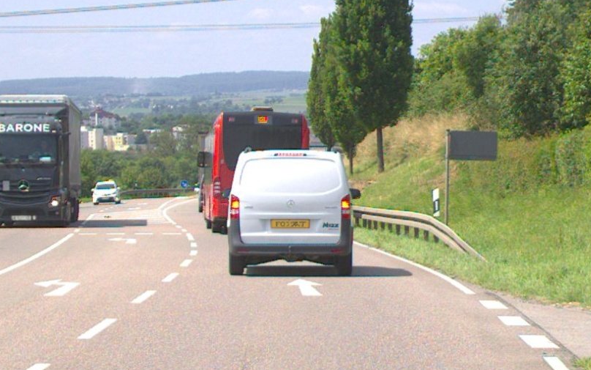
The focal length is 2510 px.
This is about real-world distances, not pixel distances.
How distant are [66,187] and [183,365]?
57052 millimetres

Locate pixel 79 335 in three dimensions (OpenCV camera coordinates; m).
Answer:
(-2.07, 1.44, 24.08)

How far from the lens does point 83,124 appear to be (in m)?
77.8

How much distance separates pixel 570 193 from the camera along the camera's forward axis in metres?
59.5

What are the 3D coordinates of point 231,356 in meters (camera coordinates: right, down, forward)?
(-0.53, 1.43, 21.06)

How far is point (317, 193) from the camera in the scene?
3645 centimetres

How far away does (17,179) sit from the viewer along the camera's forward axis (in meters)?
76.7

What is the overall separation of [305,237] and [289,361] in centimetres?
1566

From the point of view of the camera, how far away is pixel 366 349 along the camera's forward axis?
22.2 m

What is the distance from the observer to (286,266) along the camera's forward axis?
37.3m

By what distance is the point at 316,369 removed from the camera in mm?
19931

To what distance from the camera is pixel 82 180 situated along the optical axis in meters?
76.8

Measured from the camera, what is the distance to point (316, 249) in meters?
36.5

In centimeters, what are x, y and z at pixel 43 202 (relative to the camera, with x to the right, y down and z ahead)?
(-769, 53, 7678)
